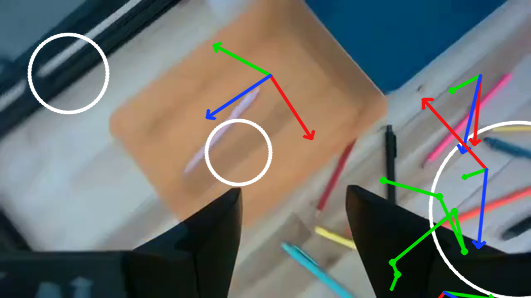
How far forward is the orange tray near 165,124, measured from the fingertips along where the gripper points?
24.6 cm
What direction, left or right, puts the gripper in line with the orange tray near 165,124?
Left
